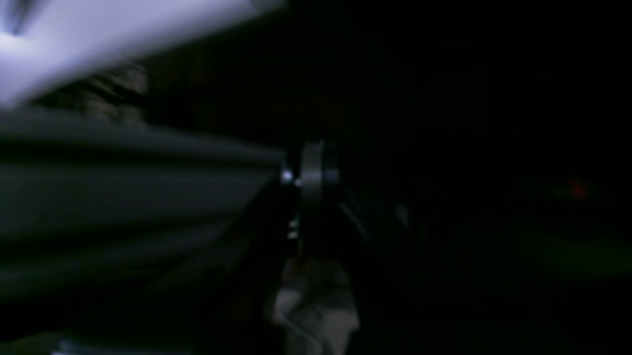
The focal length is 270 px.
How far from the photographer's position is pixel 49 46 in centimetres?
25.8

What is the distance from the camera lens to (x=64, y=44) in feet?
0.798

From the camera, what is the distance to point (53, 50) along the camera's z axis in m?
0.255

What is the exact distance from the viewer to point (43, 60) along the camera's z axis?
0.270 m
